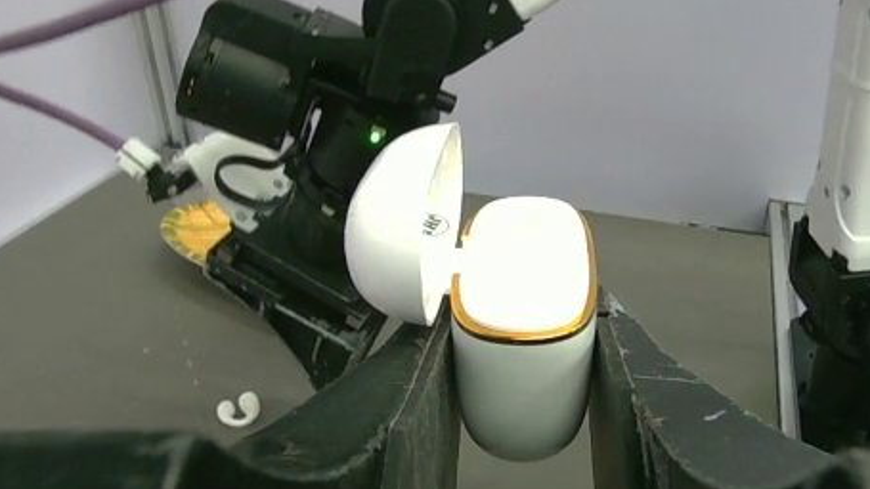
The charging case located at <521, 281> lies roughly 0.03 metres from the fingertips.
